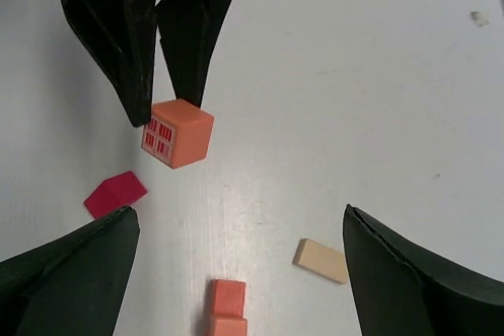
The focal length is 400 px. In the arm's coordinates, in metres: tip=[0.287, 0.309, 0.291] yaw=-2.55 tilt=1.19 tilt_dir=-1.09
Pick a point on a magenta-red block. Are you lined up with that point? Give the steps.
Magenta-red block: at (122, 190)
Where the gripper would land if lowered vertically: (177, 262)
Error right in the picture: about -0.060 m
Error up in the picture: about 0.065 m
Picture right, in the arm's axes = (cos(yaw), sin(yaw)) = (cos(-2.55), sin(-2.55)) = (-0.830, -0.558)
Picture up, in the arm's axes = (-sin(yaw), cos(yaw)) = (0.558, -0.830)
Move = error right * picture right + error up * picture up = -0.060 * (-0.830, -0.558) + 0.065 * (0.558, -0.830) = (0.086, -0.020) m
Goal = tip + move = (0.287, 0.309) + (0.086, -0.020) = (0.373, 0.289) m
Length of the move = sqrt(0.086^2 + (-0.020)^2) = 0.088 m
Lined up (within 0.02 m)? 0.088 >= 0.02, so no
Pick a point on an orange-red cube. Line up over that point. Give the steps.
Orange-red cube: at (176, 135)
Where the gripper would land if lowered vertically: (177, 262)
Error right in the picture: about -0.021 m
Error up in the picture: about 0.058 m
Picture right, in the arm's axes = (cos(yaw), sin(yaw)) = (cos(-2.55), sin(-2.55)) = (-0.830, -0.558)
Picture up, in the arm's axes = (-sin(yaw), cos(yaw)) = (0.558, -0.830)
Move = error right * picture right + error up * picture up = -0.021 * (-0.830, -0.558) + 0.058 * (0.558, -0.830) = (0.050, -0.036) m
Goal = tip + move = (0.287, 0.309) + (0.050, -0.036) = (0.337, 0.273) m
Length of the move = sqrt(0.050^2 + (-0.036)^2) = 0.062 m
Lined up before moving (within 0.02 m)? 0.062 >= 0.02, so no
